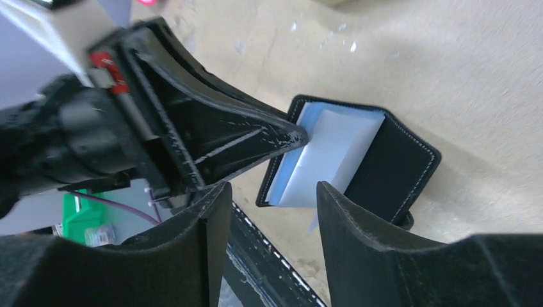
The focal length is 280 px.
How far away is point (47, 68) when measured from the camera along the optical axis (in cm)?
53.6

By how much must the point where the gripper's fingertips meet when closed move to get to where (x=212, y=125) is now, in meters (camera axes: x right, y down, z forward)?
(-0.038, -0.035, 0.022)

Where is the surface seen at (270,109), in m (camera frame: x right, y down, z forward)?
(-0.004, -0.034, 0.191)

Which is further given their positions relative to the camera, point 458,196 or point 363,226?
point 458,196

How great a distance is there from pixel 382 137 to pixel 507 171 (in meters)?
0.08

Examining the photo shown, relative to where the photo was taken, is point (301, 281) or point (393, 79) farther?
point (301, 281)

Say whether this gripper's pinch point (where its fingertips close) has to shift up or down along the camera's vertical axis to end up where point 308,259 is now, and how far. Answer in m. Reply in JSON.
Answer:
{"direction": "down", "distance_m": 0.093}

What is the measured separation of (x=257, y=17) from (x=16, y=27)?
18.33 inches

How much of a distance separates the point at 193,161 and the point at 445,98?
176mm

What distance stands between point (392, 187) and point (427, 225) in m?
0.04

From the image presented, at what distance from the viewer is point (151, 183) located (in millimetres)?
163

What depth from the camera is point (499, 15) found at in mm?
168

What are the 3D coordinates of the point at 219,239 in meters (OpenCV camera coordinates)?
(-0.022, 0.032, 0.109)

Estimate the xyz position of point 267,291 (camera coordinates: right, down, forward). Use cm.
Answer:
(-1.2, 16.3, 33.9)

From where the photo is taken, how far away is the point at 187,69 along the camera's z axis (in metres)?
0.17

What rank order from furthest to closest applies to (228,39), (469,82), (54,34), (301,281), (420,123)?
(228,39)
(301,281)
(420,123)
(469,82)
(54,34)

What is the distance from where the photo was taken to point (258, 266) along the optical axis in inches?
13.69

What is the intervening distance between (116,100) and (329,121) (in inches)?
5.07

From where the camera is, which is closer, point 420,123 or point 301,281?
point 420,123

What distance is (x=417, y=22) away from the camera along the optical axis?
0.20 m

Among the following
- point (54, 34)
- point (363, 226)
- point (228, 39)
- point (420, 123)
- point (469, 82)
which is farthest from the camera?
point (228, 39)

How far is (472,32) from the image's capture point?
0.582 ft

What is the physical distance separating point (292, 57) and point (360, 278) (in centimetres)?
24.7

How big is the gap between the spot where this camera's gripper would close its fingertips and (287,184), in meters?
0.07

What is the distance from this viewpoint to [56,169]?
0.16 m

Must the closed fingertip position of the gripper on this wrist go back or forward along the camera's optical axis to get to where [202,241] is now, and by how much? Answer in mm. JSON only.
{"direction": "back", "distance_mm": 64}

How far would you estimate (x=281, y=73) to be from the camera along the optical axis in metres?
0.29
